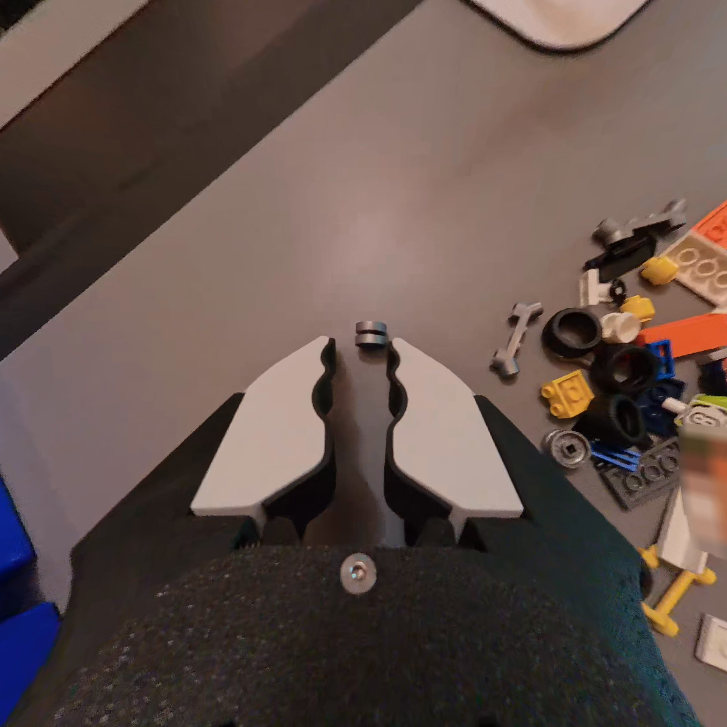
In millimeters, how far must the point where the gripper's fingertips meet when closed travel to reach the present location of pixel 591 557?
108

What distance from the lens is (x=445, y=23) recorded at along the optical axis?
168 mm

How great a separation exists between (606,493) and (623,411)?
1.40 inches

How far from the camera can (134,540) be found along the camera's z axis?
2.21 inches

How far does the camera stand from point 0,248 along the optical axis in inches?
7.32

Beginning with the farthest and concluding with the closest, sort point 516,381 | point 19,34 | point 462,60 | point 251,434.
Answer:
point 19,34, point 462,60, point 516,381, point 251,434

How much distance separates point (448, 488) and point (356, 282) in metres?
0.114

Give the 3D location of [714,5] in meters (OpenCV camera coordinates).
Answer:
(0.172, -0.175, 0.149)

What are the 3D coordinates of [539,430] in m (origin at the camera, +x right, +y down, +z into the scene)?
(0.078, 0.030, 0.135)

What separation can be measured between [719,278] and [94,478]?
1.006 ft

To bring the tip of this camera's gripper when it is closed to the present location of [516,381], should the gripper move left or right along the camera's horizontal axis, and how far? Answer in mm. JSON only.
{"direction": "right", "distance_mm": 71}

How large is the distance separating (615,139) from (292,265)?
16.9 centimetres

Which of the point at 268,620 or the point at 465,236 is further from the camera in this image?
the point at 465,236

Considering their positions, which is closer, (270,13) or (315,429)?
(315,429)

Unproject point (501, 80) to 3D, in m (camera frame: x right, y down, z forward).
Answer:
(0.072, -0.148, 0.159)

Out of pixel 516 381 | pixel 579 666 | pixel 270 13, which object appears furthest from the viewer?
pixel 270 13

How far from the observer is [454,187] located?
6.09 inches

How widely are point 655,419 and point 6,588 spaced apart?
1.047 feet

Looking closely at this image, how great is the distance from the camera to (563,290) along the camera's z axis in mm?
141

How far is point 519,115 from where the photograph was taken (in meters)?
0.155

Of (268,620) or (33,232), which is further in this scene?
(33,232)

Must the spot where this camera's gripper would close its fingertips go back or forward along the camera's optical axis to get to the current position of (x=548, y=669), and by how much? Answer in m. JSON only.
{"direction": "back", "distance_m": 0.103}

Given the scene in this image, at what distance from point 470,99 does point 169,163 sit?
173 mm

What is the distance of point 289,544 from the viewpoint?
0.056 metres

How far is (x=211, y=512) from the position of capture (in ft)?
0.201

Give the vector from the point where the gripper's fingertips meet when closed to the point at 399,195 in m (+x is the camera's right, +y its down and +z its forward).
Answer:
(0.020, -0.078, 0.015)

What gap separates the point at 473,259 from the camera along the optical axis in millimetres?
149
